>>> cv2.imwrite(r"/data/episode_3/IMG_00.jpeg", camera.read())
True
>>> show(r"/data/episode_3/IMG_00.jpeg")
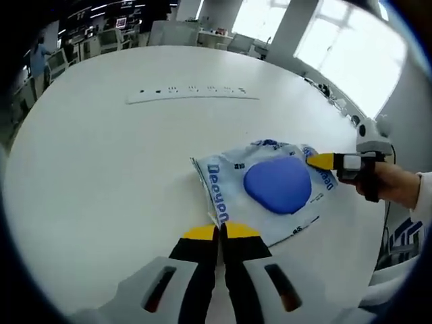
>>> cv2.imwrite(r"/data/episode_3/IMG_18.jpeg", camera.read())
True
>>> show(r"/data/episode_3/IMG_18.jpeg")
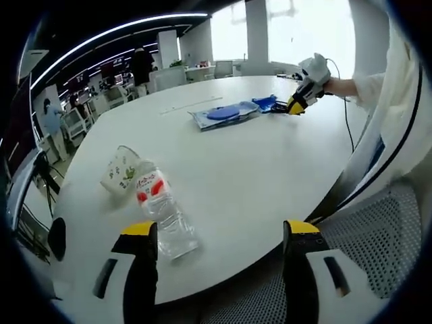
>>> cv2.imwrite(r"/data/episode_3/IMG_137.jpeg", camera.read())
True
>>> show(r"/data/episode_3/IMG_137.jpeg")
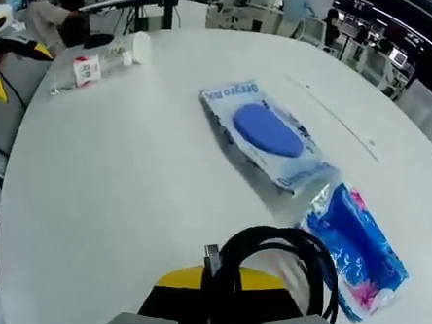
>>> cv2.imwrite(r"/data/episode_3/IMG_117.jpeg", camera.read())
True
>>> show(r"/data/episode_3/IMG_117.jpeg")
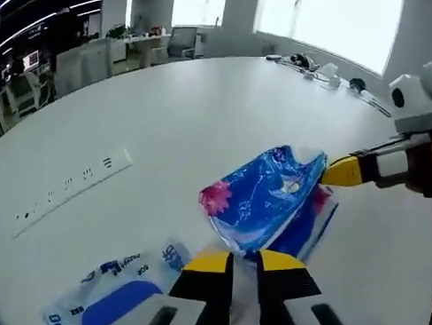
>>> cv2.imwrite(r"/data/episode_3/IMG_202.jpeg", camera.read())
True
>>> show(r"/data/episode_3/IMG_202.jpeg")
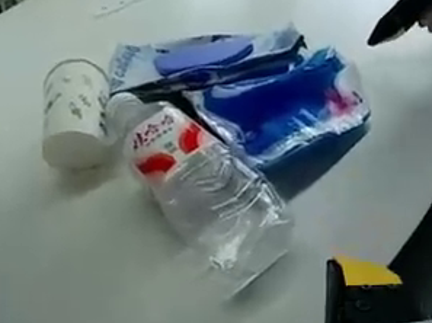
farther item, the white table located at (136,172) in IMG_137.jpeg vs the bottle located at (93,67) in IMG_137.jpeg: the bottle
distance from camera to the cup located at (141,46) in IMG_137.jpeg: 357mm
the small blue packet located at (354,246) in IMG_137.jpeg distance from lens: 155mm
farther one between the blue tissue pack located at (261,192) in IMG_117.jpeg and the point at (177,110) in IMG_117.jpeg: the point at (177,110) in IMG_117.jpeg
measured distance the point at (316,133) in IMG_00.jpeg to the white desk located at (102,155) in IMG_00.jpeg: 441mm
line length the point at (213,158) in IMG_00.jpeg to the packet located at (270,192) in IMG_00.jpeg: 70mm
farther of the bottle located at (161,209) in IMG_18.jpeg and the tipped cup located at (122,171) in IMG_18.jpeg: the tipped cup
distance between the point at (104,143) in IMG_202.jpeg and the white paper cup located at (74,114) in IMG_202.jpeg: 34mm
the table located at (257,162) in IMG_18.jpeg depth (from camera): 272mm
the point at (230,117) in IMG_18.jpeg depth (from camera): 405mm
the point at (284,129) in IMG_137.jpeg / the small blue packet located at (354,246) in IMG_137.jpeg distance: 172mm
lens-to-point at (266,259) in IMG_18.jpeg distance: 138mm
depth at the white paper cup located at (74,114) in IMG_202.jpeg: 218mm
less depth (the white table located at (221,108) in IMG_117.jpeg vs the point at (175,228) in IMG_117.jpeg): the point at (175,228) in IMG_117.jpeg
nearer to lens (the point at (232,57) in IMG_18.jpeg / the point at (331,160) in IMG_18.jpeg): the point at (331,160) in IMG_18.jpeg
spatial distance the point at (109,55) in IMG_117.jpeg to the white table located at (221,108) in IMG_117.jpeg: 1166mm
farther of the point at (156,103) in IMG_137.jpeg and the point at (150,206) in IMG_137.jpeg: the point at (156,103) in IMG_137.jpeg
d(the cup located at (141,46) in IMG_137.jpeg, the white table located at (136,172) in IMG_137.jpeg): 304mm
